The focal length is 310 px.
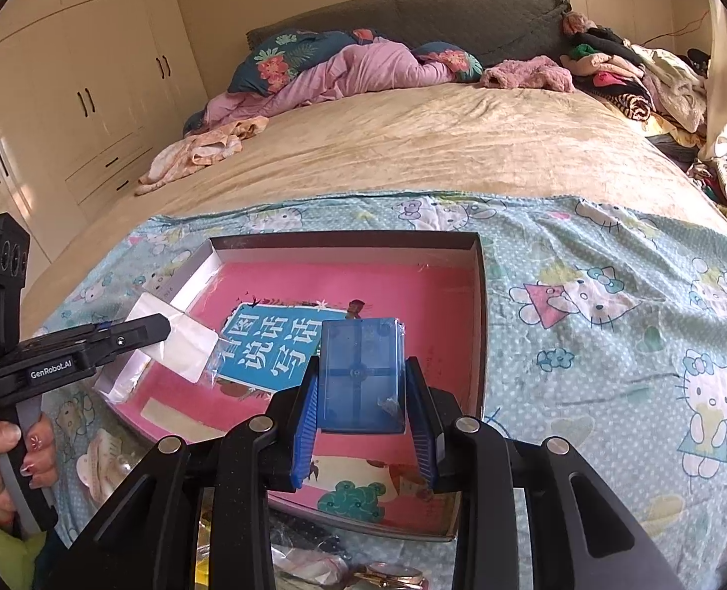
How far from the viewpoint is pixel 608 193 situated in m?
0.323

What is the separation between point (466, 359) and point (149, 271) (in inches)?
17.42

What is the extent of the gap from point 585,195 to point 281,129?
92.3 centimetres

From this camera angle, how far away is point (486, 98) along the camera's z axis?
801mm

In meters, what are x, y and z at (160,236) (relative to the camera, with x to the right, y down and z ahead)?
(-0.369, -0.105, 0.466)

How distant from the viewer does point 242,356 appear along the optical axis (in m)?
0.236

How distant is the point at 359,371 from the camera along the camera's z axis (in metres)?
0.105

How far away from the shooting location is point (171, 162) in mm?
842

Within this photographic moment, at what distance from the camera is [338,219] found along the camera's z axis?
36.9 cm

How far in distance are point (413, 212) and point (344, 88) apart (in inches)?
46.01

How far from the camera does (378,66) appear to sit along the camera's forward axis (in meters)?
1.062

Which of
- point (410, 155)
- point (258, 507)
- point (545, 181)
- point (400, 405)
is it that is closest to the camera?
point (258, 507)

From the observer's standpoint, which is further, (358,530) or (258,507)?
(358,530)

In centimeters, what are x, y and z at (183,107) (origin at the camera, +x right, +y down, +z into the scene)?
(-156.6, -162.1, 196.3)

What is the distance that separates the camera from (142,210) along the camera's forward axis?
66.7 cm

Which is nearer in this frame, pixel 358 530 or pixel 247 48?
pixel 358 530

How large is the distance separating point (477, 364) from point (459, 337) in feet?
0.139

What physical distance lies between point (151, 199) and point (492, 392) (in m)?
0.963

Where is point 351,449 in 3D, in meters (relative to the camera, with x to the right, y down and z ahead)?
(-0.007, 0.094, 0.171)

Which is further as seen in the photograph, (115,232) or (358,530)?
(115,232)

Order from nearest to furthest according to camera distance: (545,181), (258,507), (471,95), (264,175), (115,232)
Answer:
(258,507), (545,181), (264,175), (115,232), (471,95)

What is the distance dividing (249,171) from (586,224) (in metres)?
0.641

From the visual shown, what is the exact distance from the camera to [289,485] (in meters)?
0.061
